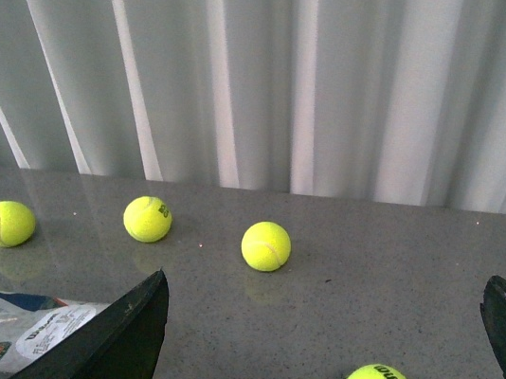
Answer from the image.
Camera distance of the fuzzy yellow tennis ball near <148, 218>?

Somewhere near 553 millimeters.

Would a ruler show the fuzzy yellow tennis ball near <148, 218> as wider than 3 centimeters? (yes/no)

Yes

